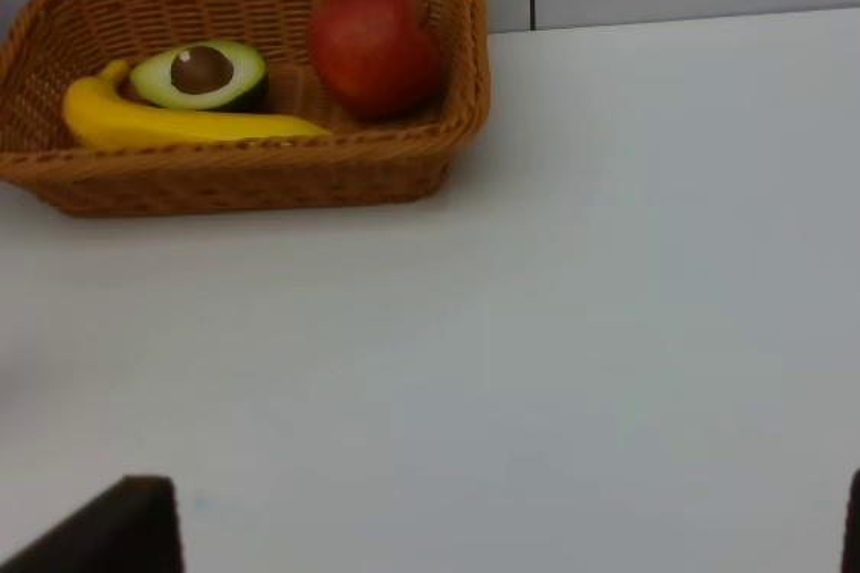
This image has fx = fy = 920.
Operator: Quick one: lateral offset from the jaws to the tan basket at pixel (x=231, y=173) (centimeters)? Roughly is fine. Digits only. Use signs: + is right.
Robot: -14
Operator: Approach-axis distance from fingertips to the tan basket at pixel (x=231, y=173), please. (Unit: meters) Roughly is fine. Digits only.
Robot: 0.39
